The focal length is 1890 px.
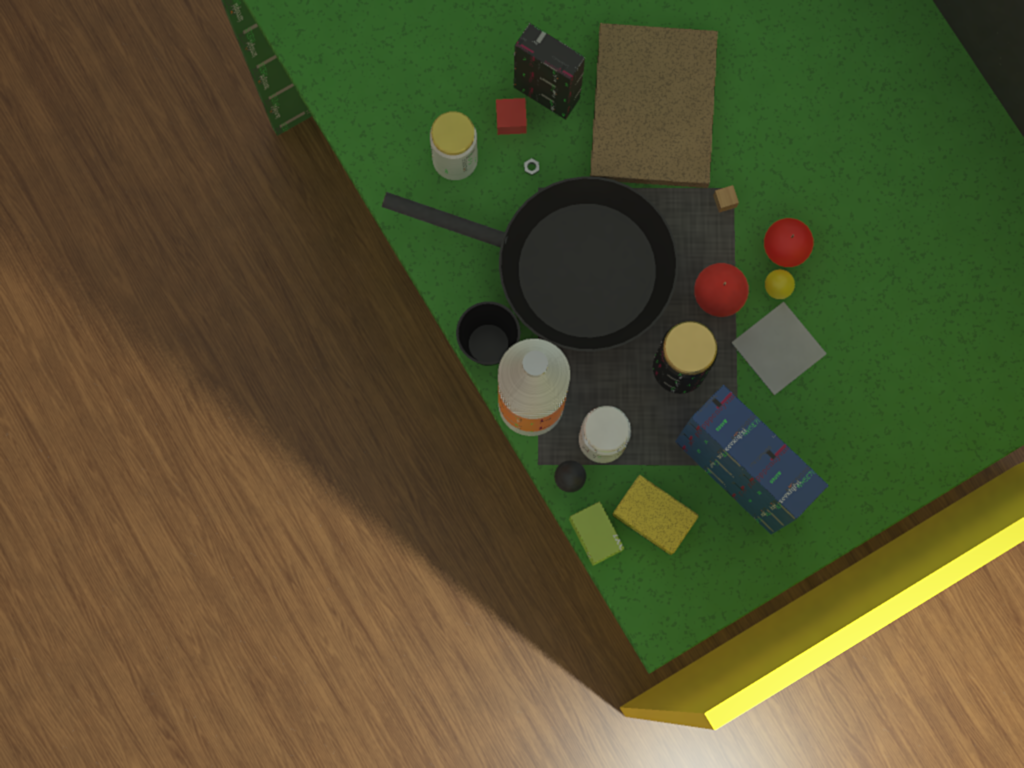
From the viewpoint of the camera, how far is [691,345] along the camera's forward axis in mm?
2402

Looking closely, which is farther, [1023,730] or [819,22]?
[1023,730]

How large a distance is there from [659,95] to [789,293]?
12.83 inches

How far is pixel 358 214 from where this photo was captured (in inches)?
139.96

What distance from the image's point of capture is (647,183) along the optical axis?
2591 millimetres

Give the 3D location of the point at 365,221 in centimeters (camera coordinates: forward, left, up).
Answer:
(355.3, 27.5, 30.5)

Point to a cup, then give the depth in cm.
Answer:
(487, 332), 255.6 cm

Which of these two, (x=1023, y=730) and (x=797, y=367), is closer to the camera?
(x=797, y=367)

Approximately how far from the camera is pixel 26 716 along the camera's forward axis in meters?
3.399

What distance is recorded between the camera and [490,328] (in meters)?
2.557

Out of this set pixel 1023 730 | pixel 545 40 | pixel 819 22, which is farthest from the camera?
pixel 1023 730

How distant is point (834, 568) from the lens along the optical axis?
11.322ft

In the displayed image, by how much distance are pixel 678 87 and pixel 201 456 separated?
4.293ft

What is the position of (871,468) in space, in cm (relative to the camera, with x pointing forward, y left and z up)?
(253.2, -48.1, -11.3)

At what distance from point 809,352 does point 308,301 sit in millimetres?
1252

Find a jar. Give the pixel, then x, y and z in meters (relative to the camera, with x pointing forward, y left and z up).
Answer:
[604, 434], at (2.427, -0.119, -0.065)

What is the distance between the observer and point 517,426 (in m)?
2.478

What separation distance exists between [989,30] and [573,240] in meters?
0.620

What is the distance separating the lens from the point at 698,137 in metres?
2.581
